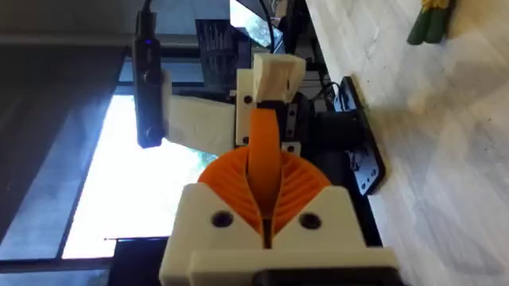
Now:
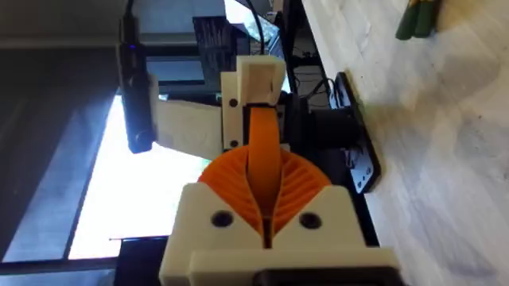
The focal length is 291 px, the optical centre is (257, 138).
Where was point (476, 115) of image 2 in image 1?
[486, 118]
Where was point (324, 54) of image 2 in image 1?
[329, 59]
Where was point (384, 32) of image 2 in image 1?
[393, 38]
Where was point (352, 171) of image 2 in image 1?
[356, 173]
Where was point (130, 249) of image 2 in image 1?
[125, 250]
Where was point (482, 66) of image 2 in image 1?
[492, 71]
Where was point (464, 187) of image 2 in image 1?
[472, 188]
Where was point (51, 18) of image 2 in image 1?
[52, 16]
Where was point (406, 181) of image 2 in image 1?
[413, 183]
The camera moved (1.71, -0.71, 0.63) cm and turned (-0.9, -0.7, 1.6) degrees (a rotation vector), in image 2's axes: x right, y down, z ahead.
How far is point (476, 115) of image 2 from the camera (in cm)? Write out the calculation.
In image 1: (486, 118)
Lens distortion: small
Without the rotation = (486, 118) rotated by (0.9, 0.7, -1.6) degrees = (491, 107)
Shift in x = 491 - 476 = 15 px
Pixels from centre = 491 - 257 = 234 px
Depth = (focal length · move right - pixels from centre · move ahead) / shift = (291 · 1.71 - 234 · 0.63) / 15 = (497.61 - 147.42) / 15 = 350.19 / 15 = 23.3 cm
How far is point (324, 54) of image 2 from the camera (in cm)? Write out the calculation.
In image 1: (329, 59)
Lens distortion: small
Without the rotation = (329, 59) rotated by (0.9, 0.7, -1.6) degrees = (331, 52)
Shift in x = 331 - 324 = 7 px, too small to triangulate
Depth by eye ≈ 62.9 cm
